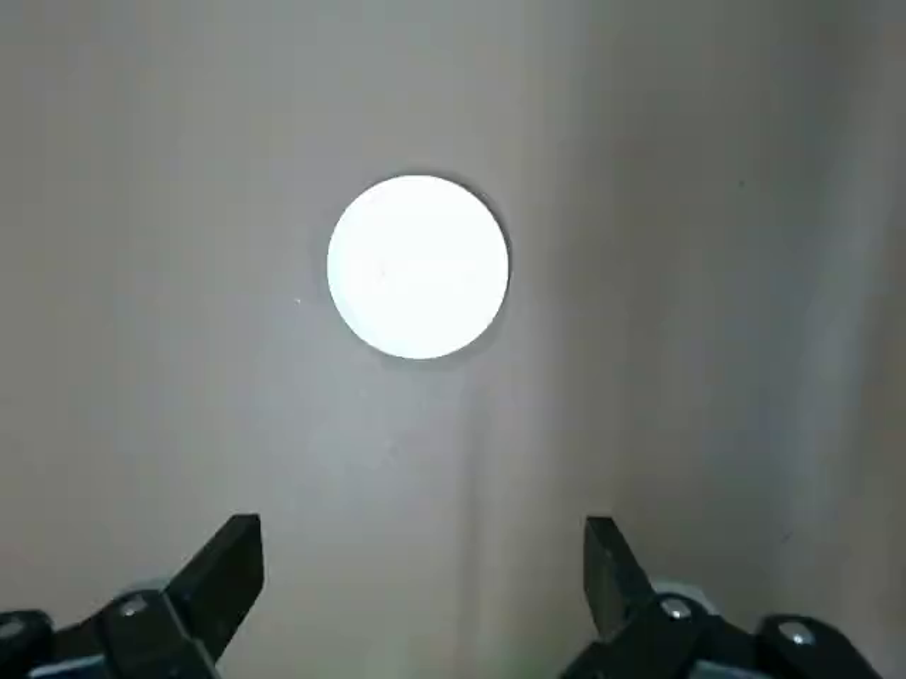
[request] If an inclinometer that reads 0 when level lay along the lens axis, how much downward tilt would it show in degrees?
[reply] 80
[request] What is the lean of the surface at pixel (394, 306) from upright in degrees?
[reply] 87
